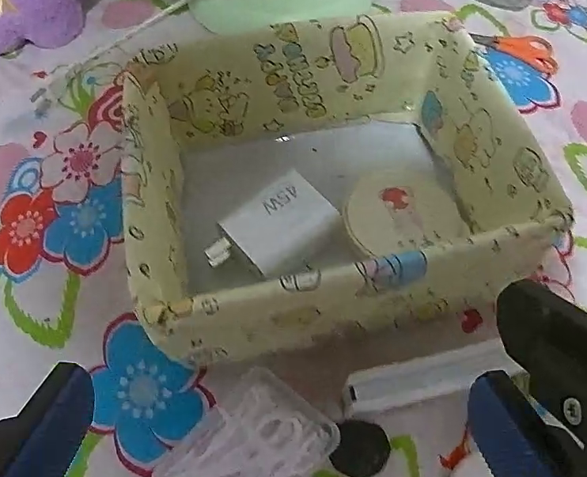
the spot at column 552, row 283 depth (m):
0.283
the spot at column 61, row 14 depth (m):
0.379
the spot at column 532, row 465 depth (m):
0.074
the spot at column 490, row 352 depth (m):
0.223
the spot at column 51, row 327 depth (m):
0.273
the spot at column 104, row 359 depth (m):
0.264
